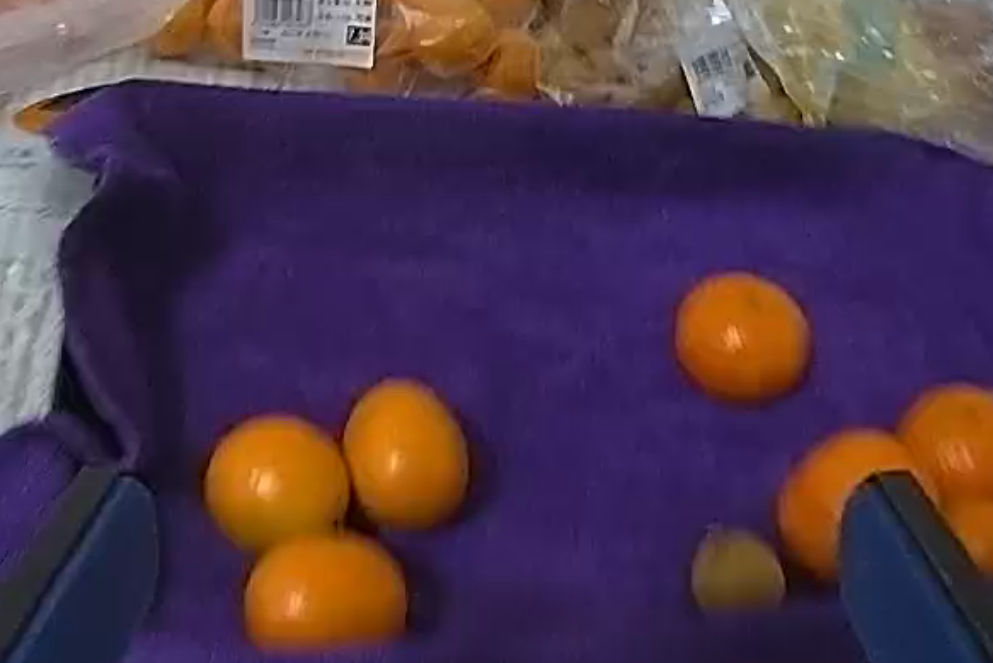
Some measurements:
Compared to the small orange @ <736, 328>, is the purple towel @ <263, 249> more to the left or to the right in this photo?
left
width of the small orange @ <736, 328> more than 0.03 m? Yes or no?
yes
